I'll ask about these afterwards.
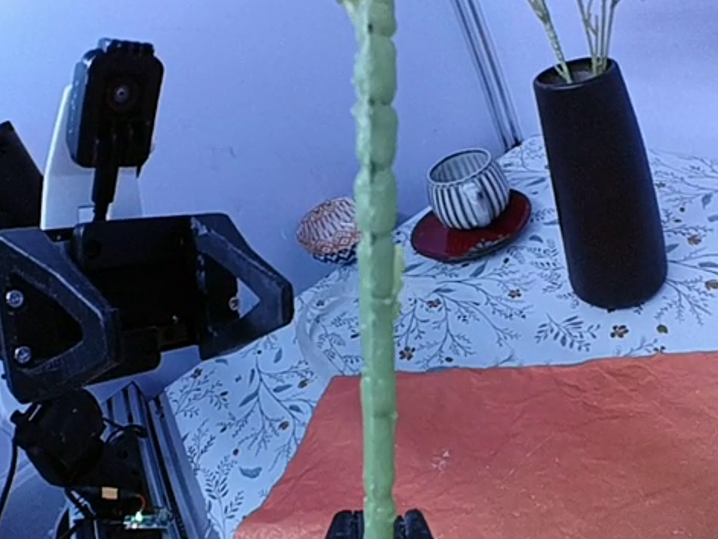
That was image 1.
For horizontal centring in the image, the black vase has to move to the left.
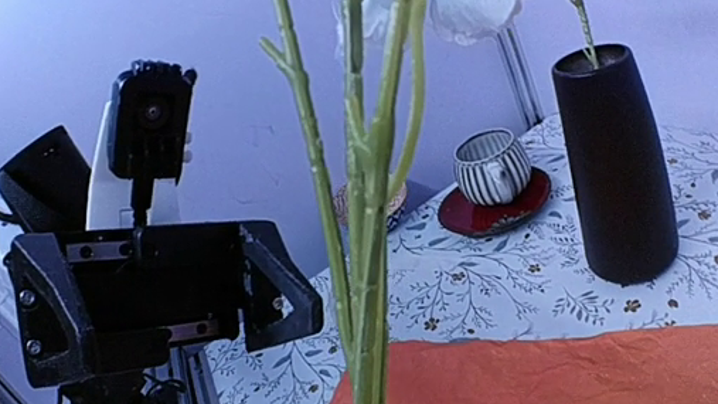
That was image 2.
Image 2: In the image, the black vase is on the right.
